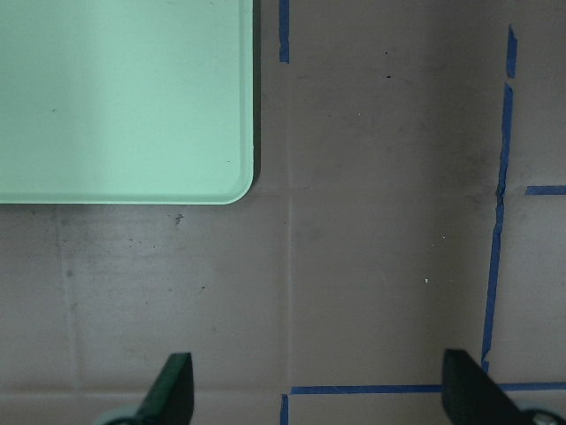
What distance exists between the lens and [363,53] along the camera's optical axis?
1.385 feet

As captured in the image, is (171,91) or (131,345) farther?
(131,345)

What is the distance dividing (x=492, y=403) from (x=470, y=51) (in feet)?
1.331

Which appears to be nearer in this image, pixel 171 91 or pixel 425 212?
pixel 171 91

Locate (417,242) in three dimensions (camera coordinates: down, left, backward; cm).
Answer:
(3.2, -15.0, -46.1)

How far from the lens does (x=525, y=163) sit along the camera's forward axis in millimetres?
447

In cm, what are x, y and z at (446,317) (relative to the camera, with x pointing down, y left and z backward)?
(12.1, -18.9, -47.8)

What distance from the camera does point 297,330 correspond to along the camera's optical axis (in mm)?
478

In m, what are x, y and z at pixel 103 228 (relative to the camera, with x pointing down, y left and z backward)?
(0.016, 0.199, -0.450)

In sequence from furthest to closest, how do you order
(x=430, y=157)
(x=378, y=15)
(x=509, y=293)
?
(x=509, y=293)
(x=430, y=157)
(x=378, y=15)

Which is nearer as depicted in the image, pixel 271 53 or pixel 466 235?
pixel 271 53

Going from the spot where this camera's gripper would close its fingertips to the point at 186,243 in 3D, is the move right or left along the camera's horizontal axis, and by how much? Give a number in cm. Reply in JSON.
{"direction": "left", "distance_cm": 12.1}

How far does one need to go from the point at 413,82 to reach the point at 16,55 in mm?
407

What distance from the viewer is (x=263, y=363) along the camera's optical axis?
0.485 meters

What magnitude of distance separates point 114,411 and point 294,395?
0.217 metres

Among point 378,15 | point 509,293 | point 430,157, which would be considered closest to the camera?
point 378,15

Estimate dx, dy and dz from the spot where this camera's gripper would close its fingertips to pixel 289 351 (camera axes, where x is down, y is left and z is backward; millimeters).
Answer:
(103, 6, -322)

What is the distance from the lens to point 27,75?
1.367 feet

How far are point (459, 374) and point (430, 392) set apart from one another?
0.418m

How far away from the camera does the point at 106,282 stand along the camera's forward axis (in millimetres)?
461

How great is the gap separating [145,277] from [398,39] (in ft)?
1.222

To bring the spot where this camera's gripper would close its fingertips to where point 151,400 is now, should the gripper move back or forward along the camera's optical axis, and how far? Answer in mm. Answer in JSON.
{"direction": "back", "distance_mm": 47}

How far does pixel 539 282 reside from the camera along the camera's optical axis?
0.473 m

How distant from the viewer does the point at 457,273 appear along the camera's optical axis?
0.469m

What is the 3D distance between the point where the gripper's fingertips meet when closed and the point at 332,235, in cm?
30.2

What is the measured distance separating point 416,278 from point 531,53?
0.875ft

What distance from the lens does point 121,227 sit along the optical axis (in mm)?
450
